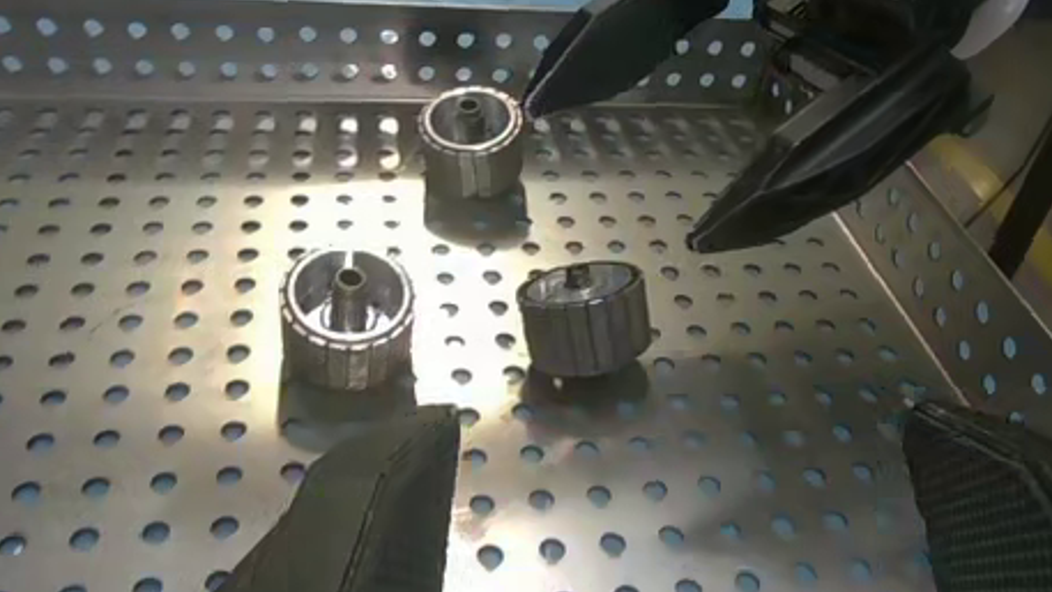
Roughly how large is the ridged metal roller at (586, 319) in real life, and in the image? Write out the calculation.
True span ~ 3.4 cm
Opposite edges: (525, 330), (647, 309)
Span in the image = sqrt((647 - 525)**2 + (330 - 309)**2) = 124 px
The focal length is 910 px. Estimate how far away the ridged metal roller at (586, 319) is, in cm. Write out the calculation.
Depth = focal length * true span / span in the image = 910 * 3.4 / 124 = 25.0 cm
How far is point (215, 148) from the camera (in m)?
0.316
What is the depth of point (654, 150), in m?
0.353
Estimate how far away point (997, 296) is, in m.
0.268
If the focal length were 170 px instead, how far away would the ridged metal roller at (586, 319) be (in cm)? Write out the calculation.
Depth = focal length * true span / span in the image = 170 * 3.4 / 124 = 4.7 cm
